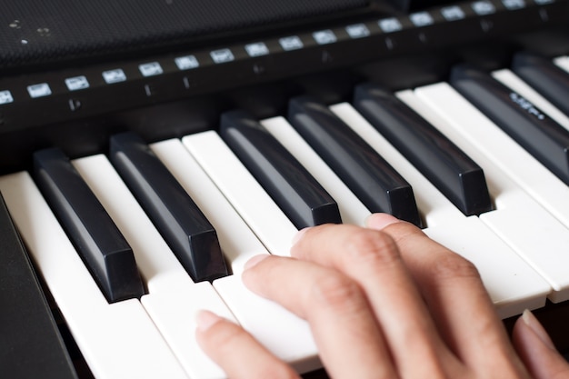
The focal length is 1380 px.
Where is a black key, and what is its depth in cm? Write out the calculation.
Pixel: (88, 226)
Opposite edges: (41, 150), (134, 297)
Size in the image = √((134 − 41)² + (297 − 150)²) = 174 px
Actual size ≈ 6.0 cm
Depth = focal length × actual size / size in the image = 1380 × 6.0 / 174 = 47.6 cm
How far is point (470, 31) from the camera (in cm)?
59.7
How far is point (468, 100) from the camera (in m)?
0.59
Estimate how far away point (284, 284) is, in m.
0.44
